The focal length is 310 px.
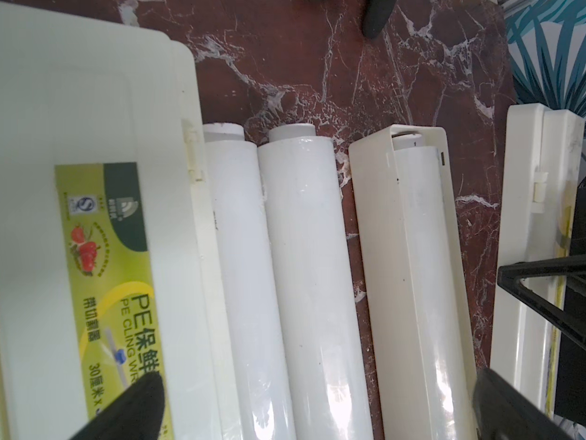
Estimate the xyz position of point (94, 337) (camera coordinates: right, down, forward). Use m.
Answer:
(-0.082, 0.046, 0.141)

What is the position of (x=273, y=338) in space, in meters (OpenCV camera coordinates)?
(-0.013, 0.078, 0.227)

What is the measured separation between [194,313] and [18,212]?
80mm

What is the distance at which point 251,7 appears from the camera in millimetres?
286

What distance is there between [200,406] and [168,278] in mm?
60

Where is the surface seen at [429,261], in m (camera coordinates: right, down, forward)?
(0.122, 0.035, 0.273)

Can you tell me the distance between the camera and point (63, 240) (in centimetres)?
13.7

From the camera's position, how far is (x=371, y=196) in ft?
1.027

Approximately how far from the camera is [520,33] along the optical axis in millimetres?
597

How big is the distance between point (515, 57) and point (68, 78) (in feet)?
2.552

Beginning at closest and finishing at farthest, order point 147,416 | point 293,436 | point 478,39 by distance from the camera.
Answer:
point 147,416 → point 293,436 → point 478,39

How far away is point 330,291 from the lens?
24.7 centimetres

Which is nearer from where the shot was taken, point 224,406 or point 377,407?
point 224,406

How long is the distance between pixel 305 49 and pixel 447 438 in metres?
0.364

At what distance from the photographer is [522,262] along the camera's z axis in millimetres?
231

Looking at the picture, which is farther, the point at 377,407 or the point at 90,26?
the point at 377,407

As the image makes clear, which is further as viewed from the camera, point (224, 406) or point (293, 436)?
point (293, 436)

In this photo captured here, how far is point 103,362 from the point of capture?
142 mm

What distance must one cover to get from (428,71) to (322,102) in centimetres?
20.7

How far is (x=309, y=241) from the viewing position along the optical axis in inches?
9.54

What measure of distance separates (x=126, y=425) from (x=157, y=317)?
0.075 meters

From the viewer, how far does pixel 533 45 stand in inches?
22.86

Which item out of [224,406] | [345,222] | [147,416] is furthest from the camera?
[345,222]
